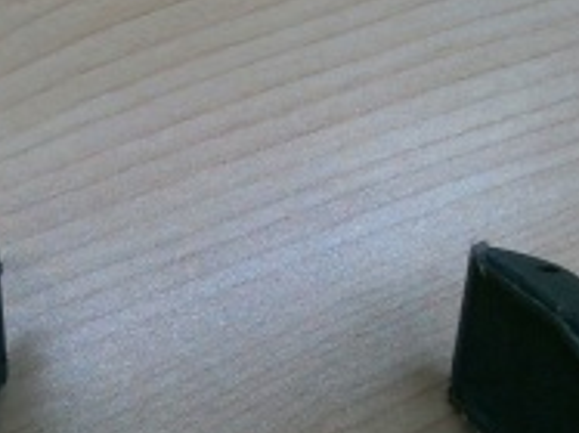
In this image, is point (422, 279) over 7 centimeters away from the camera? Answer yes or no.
Yes
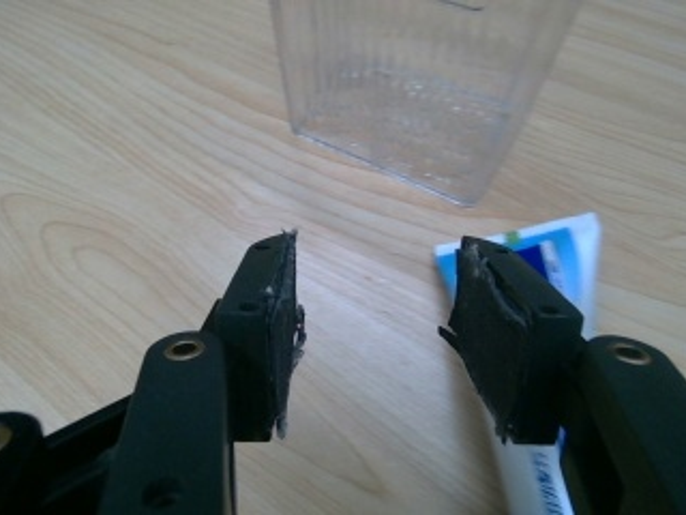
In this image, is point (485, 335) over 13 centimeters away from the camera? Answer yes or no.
No
